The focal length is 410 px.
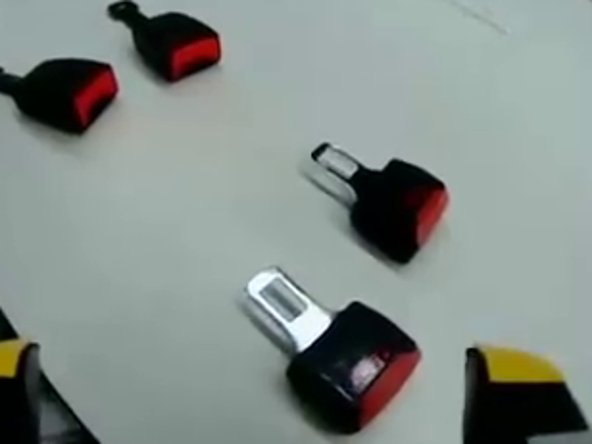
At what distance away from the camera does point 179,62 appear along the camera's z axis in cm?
27.4

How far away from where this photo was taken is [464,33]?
0.408m

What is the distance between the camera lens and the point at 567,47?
46.6 cm

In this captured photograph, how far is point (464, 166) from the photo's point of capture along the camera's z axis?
0.924 ft

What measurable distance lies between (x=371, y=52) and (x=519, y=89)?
16.6cm

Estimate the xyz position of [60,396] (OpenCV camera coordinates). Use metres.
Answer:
(-0.108, 0.089, 0.159)

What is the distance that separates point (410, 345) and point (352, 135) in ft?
0.517

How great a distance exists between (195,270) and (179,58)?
0.161 metres

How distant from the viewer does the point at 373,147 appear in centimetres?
27.7

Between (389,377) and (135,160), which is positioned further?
(135,160)

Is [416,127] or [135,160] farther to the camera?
[416,127]

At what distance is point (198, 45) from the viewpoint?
0.906ft

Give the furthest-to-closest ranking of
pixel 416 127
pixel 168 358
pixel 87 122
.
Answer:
1. pixel 416 127
2. pixel 87 122
3. pixel 168 358

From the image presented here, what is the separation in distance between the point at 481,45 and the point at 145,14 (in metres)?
0.369

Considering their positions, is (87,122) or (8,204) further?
(87,122)

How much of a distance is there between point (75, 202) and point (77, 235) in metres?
0.024

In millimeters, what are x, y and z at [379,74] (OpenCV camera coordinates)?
(75, -125, 330)

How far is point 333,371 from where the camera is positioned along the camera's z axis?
165mm

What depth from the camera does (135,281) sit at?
0.198 meters

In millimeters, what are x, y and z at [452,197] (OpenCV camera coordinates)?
(107, -15, 263)

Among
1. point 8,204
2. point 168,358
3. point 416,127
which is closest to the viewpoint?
point 168,358

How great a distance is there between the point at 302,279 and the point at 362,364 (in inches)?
2.45

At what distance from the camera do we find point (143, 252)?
20.8 centimetres
